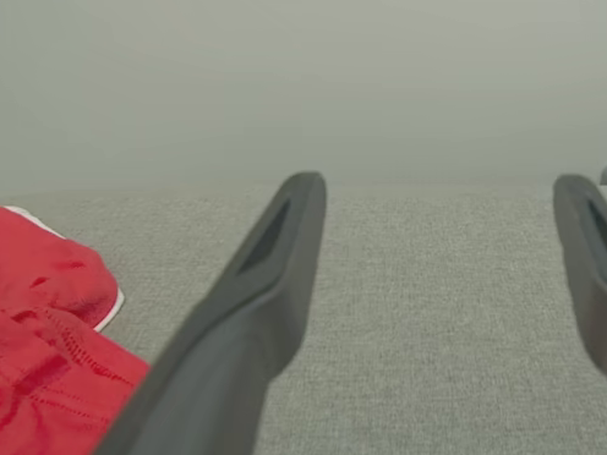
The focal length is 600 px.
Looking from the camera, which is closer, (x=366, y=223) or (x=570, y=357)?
(x=570, y=357)

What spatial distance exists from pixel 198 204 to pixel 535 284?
251 mm

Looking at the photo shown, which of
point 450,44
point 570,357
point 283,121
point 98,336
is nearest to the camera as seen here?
point 570,357

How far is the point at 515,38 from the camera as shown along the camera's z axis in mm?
634

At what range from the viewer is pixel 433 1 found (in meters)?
0.632

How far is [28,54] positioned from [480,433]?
711 millimetres

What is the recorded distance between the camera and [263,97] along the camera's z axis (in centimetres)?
74.3

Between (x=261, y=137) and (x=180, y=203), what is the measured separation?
1.053 ft

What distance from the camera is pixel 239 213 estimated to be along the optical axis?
17.58 inches

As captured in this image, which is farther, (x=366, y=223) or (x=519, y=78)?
(x=519, y=78)

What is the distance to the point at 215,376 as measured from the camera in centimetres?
7.5

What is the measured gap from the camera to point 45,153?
848 mm

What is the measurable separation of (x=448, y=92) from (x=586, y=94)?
6.62 inches

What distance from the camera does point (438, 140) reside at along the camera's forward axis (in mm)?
727

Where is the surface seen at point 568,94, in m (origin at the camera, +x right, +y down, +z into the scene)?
(0.311, -0.156, 0.657)

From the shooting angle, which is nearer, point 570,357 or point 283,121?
point 570,357

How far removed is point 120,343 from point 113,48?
1.662ft

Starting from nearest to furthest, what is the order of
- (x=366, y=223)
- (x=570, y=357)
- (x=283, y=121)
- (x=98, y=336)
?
(x=570, y=357) < (x=98, y=336) < (x=366, y=223) < (x=283, y=121)

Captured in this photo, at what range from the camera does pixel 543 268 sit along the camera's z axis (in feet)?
1.105

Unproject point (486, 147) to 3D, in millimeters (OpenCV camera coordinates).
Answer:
(224, -98, 717)

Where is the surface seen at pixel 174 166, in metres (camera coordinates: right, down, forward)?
(-0.159, -0.080, 0.822)

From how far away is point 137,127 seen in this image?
80.0 cm

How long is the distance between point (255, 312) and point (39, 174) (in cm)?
85.3
